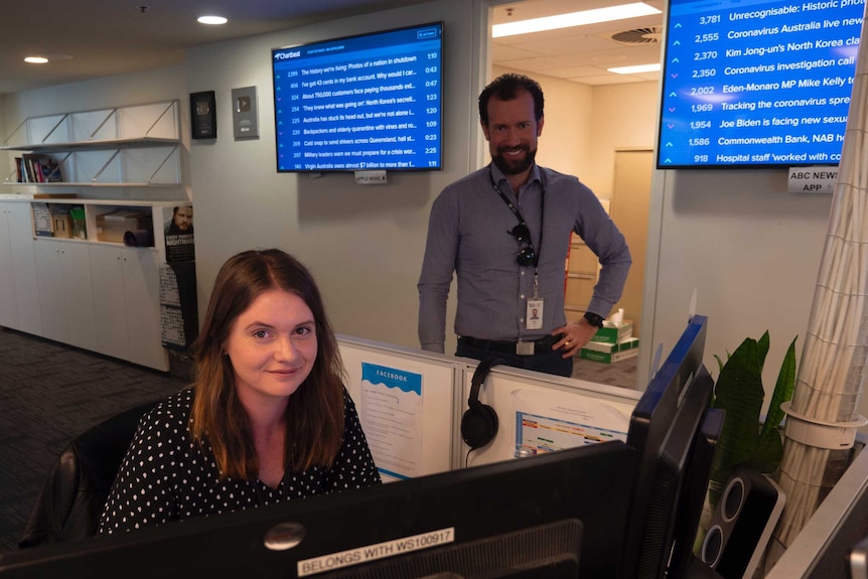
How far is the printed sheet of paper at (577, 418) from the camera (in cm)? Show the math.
Endpoints: (514, 421), (629, 416)
Real span ≈ 22.8 cm
Span in the image = sqrt((629 - 514)^2 + (421 - 416)^2) = 115 px
Focal length ≈ 630 px
Distance from the camera = focal length * real span / span in the image = 630 * 22.8 / 115 = 124.9 cm
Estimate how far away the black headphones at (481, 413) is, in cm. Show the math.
Endpoints: (479, 362), (479, 449)
Real span ≈ 18.2 cm
Span in the image = 449 - 362 = 87 px
Distance from the camera = focal length * real span / span in the image = 630 * 18.2 / 87 = 131.8 cm
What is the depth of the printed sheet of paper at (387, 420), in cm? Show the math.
Endpoints: (392, 367), (391, 476)
Real span ≈ 25.8 cm
Span in the image = sqrt((392 - 391)^2 + (476 - 367)^2) = 109 px
Distance from the camera = focal length * real span / span in the image = 630 * 25.8 / 109 = 149.1 cm
